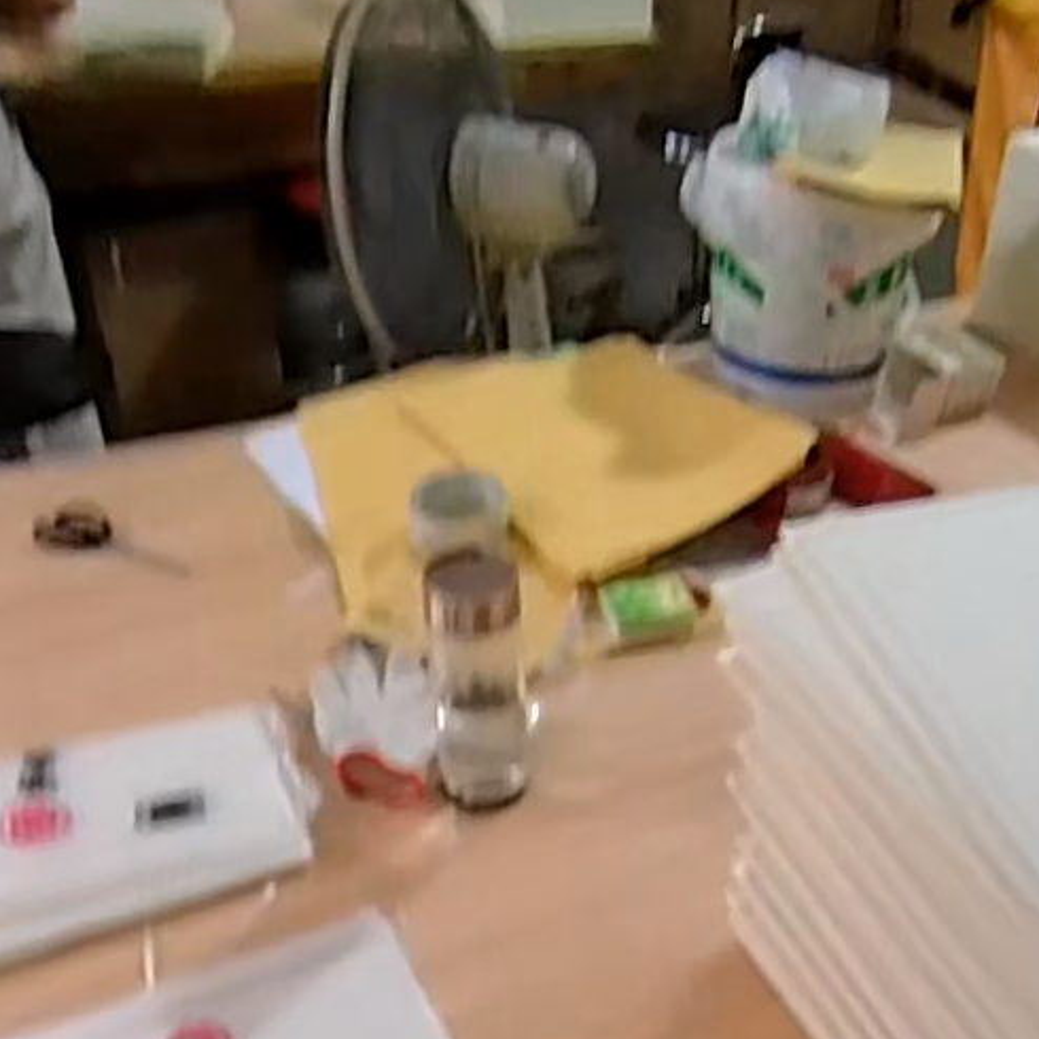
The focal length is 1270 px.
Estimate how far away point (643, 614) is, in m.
1.105
